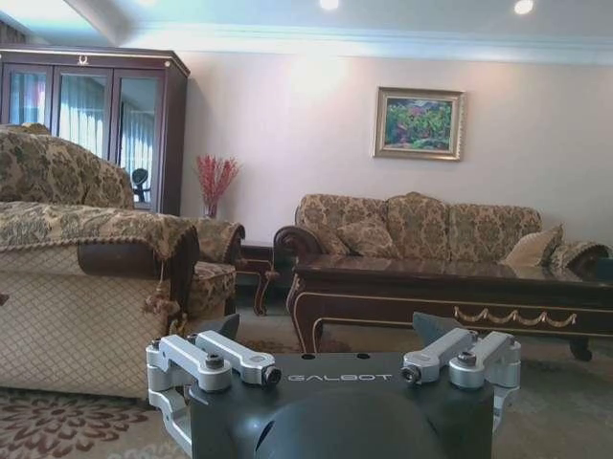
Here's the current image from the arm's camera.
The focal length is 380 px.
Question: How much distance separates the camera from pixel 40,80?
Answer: Depth: 3.19 meters.

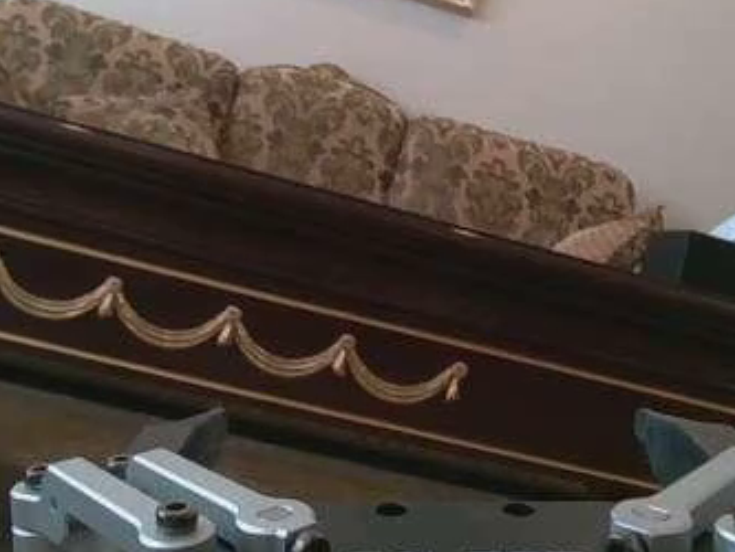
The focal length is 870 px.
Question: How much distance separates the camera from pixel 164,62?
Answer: Depth: 2.50 meters.

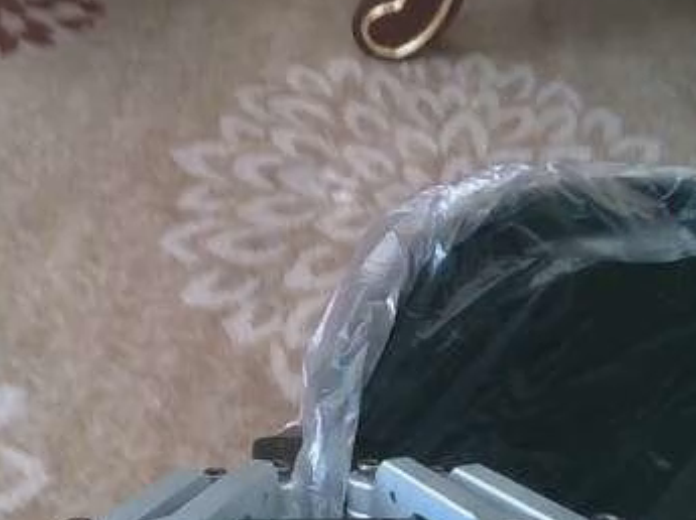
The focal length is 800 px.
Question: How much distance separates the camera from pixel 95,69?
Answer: Depth: 0.71 meters.

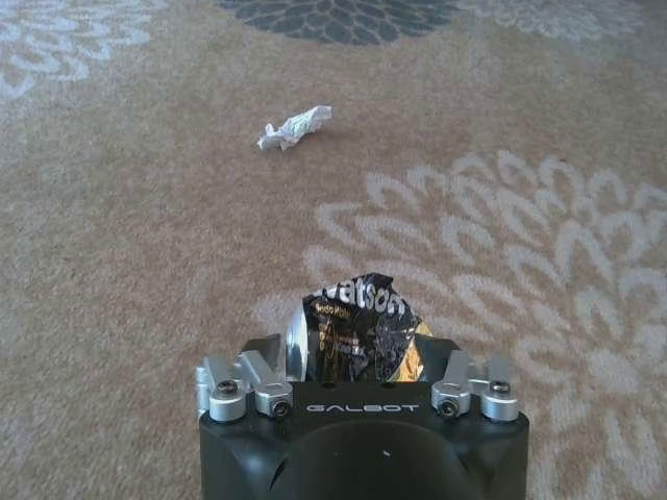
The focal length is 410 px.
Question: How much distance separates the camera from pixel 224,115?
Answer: Depth: 0.40 meters.

